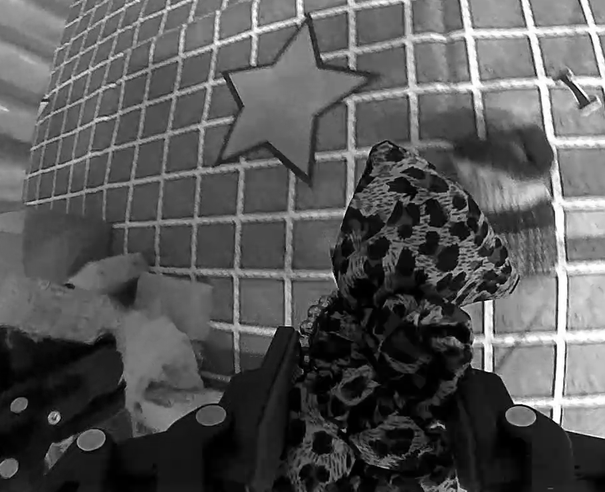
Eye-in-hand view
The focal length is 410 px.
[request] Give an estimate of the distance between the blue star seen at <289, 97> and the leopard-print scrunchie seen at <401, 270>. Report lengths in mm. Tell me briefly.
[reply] Approximately 217 millimeters.
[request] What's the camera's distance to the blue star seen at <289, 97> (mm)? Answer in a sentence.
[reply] I'd estimate 284 millimeters.
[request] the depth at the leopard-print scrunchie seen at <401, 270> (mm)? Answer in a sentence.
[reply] It's 102 millimeters away.
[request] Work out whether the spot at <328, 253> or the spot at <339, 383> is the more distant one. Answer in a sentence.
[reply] The spot at <328, 253> is more distant.
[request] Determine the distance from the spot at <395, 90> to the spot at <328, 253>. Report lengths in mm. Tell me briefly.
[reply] Close to 113 millimeters.
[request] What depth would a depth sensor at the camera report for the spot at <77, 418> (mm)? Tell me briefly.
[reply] Approximately 119 millimeters.
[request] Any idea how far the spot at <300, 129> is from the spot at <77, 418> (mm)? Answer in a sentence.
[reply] My estimate is 224 millimeters.
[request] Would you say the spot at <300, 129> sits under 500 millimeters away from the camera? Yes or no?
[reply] Yes
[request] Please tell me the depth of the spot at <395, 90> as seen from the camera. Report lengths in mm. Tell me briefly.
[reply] About 245 millimeters.
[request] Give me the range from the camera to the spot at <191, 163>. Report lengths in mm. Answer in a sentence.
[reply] I'd say 321 millimeters.
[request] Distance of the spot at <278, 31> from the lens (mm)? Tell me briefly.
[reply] About 295 millimeters from the camera.
